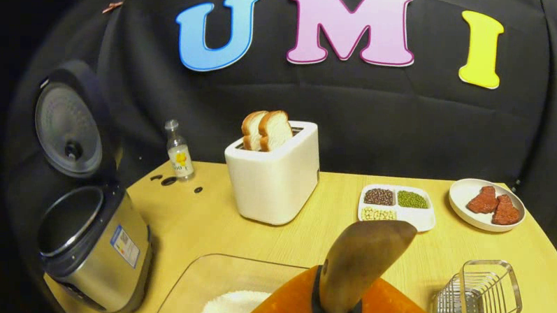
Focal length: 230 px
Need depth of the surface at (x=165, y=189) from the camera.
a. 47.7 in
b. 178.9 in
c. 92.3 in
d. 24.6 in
d
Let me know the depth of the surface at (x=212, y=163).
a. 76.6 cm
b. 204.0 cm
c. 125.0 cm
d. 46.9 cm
a
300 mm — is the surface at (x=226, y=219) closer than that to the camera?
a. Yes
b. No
b
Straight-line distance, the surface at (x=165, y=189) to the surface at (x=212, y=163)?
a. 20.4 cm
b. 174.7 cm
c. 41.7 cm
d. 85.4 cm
a
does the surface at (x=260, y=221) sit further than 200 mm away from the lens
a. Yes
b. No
a
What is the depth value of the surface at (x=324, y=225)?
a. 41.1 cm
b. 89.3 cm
a
